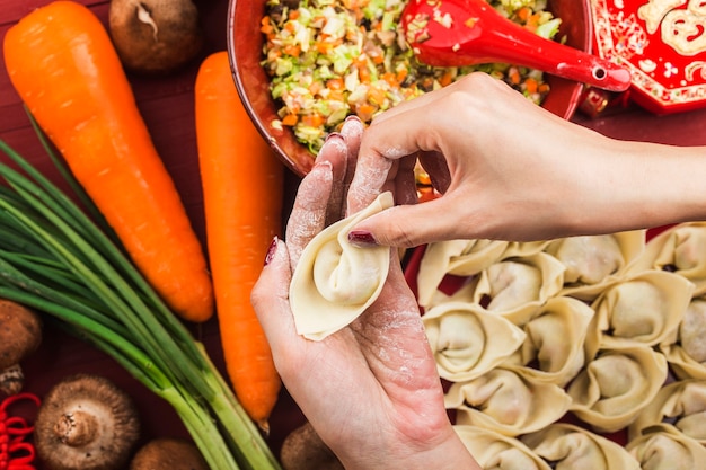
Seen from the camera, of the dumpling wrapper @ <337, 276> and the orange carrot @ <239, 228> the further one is the orange carrot.
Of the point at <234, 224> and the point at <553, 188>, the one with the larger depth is the point at <234, 224>.
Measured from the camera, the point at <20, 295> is 589 millimetres away.
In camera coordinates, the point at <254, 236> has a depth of 623 millimetres.
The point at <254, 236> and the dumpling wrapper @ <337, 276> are 166 millimetres apart.
